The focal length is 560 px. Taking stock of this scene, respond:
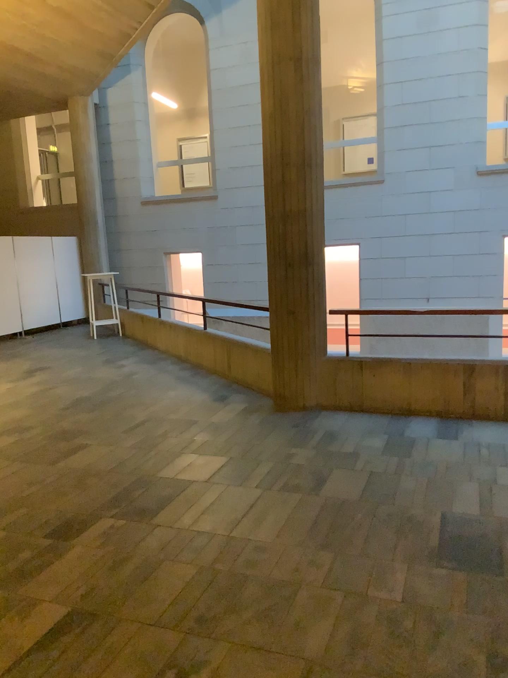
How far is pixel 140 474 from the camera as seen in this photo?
3846 mm

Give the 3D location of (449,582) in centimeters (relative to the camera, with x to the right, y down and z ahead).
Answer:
(87, 111, 249)

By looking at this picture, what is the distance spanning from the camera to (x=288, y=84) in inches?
191

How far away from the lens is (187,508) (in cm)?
332

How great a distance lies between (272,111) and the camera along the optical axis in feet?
16.4

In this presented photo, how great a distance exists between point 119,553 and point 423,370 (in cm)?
316

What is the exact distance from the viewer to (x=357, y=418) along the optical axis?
4.88 m

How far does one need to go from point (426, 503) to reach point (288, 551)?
0.93 meters

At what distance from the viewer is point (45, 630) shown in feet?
7.59

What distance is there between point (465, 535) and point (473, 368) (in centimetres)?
224

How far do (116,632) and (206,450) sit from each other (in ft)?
6.60

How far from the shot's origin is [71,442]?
14.9ft

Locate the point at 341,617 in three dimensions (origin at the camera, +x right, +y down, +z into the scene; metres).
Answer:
(0.36, 1.17, 2.30)

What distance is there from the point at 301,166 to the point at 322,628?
3.70 metres

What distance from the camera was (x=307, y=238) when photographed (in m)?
4.96

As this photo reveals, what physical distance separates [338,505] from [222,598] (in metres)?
1.04

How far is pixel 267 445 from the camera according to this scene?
432 cm

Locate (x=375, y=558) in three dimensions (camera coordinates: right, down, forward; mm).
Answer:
(592, 1094, 2705)
